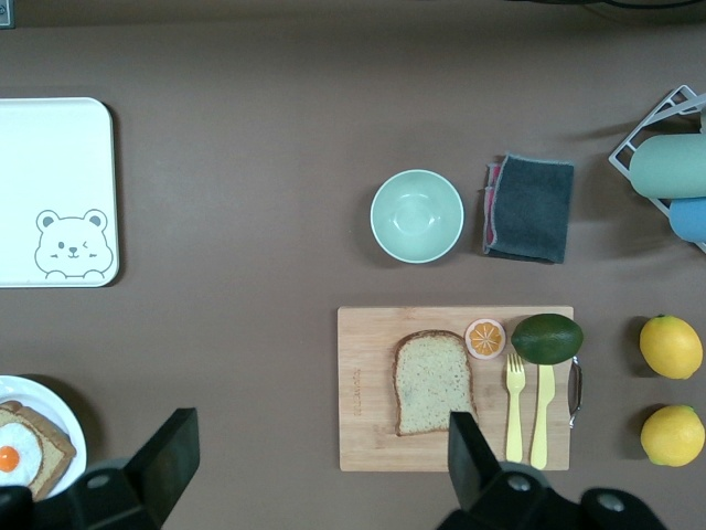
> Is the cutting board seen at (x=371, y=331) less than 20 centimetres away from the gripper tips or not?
Nope
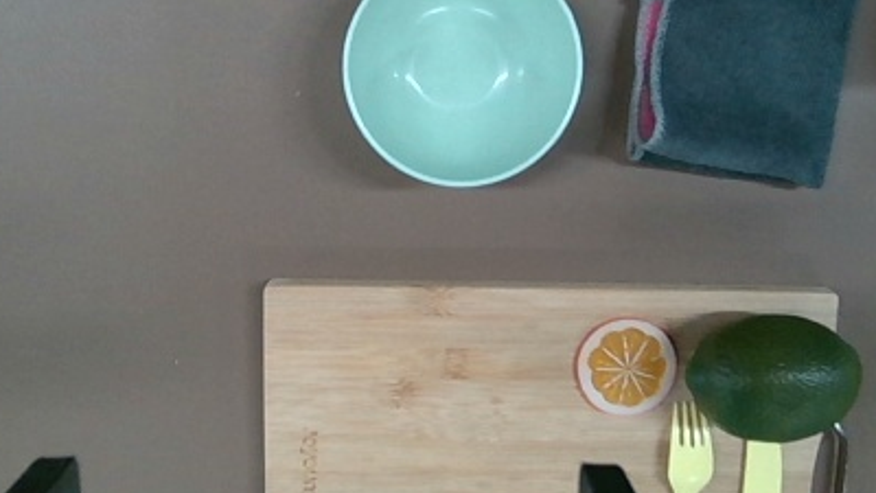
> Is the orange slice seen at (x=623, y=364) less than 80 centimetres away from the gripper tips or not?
Yep
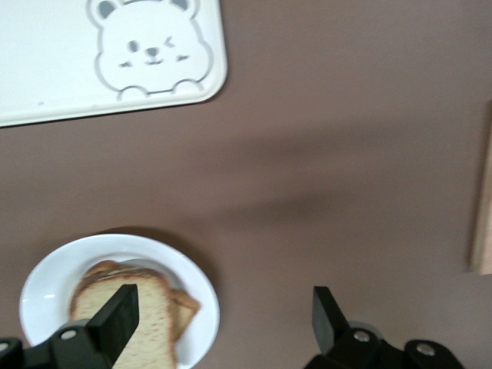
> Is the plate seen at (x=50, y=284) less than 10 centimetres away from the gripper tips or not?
Nope
